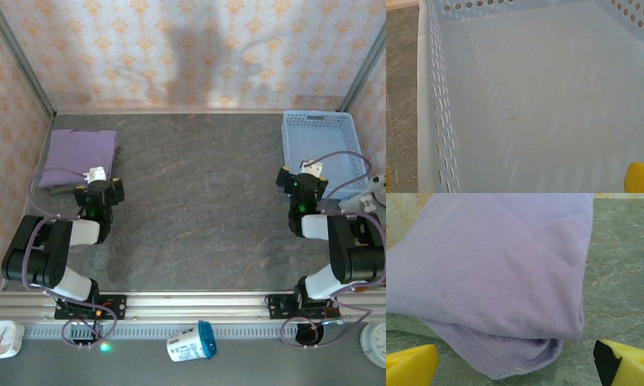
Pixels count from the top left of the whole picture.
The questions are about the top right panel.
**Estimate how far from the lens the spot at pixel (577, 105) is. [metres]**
around 0.232 metres

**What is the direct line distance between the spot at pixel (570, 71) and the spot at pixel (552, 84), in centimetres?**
around 2.9 centimetres

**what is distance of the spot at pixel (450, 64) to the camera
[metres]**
around 0.272 metres

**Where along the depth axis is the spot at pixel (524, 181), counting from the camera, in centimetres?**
around 18.4 centimetres

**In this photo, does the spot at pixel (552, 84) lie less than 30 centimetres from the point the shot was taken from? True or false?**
true

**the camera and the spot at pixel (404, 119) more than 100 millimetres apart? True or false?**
true

